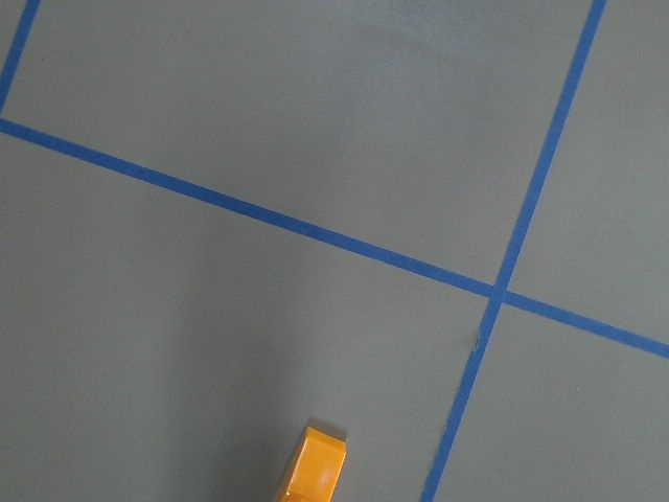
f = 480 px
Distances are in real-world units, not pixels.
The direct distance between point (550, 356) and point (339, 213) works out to 19 cm.
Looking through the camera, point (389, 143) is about 36 cm away.
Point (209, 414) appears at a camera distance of 36 cm.
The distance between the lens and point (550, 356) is 36 cm.
